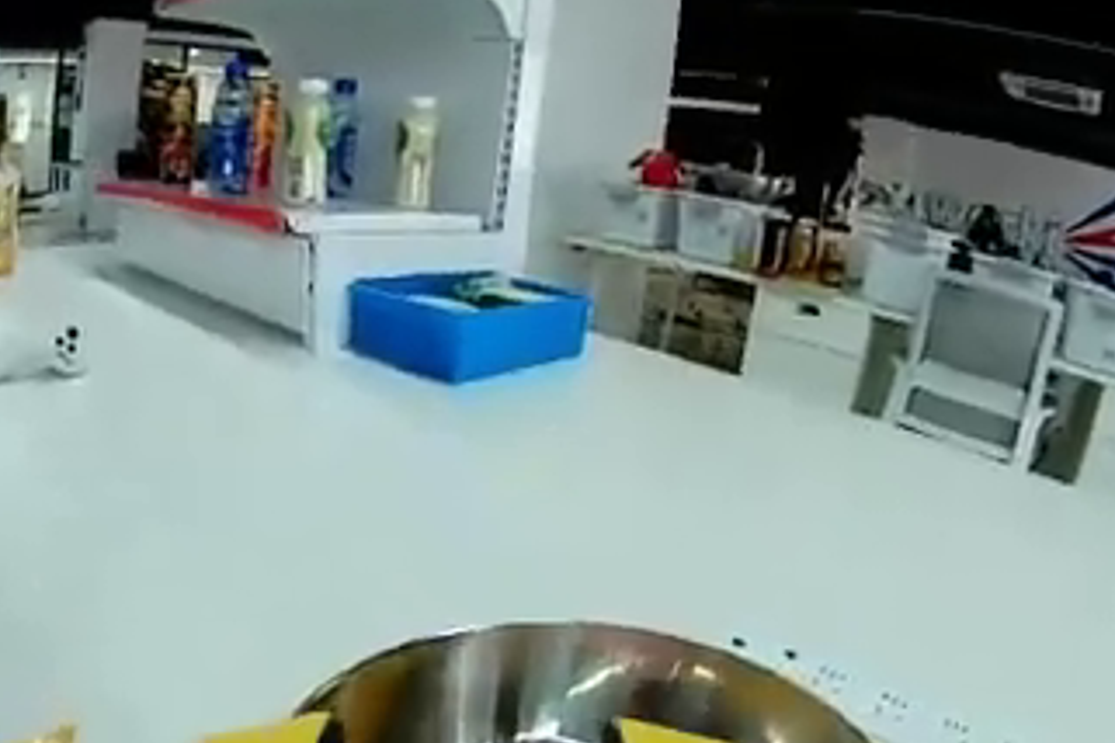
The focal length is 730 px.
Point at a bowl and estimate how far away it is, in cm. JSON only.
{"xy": [428, 710], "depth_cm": 23.4}
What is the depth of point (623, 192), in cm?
267.3
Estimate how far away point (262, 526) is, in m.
0.482
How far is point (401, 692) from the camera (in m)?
0.231
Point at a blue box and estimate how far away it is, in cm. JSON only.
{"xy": [460, 345], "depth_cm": 81.7}
